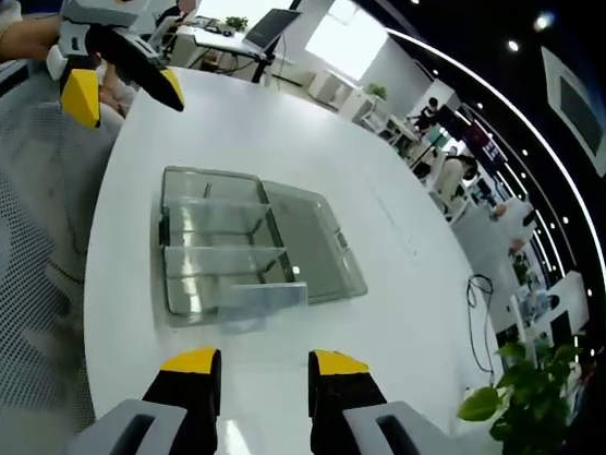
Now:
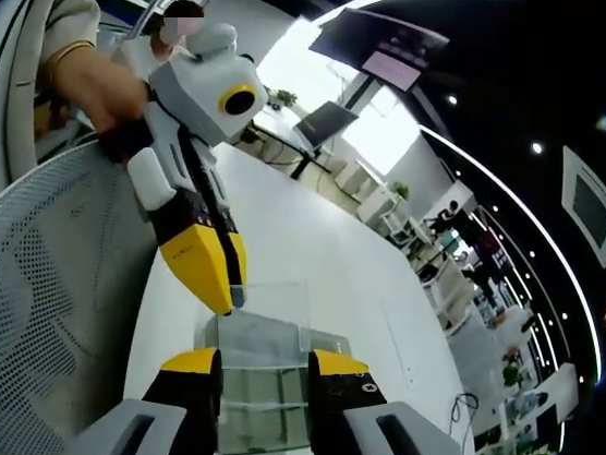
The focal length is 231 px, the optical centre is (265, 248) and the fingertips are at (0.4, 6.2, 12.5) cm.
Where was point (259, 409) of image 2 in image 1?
[227, 253]
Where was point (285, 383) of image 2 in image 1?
[255, 238]
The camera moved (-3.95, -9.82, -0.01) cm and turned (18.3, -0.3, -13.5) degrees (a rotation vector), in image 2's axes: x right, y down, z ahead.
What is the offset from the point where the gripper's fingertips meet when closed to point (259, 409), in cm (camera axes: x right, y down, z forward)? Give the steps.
Same point in image 1: (227, 253)
Lens distortion: too large to triangulate
Depth ≈ 22.4 cm
Right of the camera ≈ -0.7 cm
Down from the camera ≈ 19.0 cm
From the fingertips = (right, down, depth) - fingertips = (-0.7, 19.0, 22.4) - (0.4, 6.2, 12.5) = (-1.1, 12.8, 9.9) cm
Between the fingers? no
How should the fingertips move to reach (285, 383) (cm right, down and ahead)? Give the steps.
Same point in image 1: (255, 238)
Lens distortion: too large to triangulate
Depth ≈ 26.6 cm
Right of the camera ≈ 2.6 cm
Down from the camera ≈ 17.8 cm
From the fingertips = (right, down, depth) - fingertips = (2.6, 17.8, 26.6) - (0.4, 6.2, 12.5) = (2.2, 11.6, 14.1) cm
Between the fingers? no
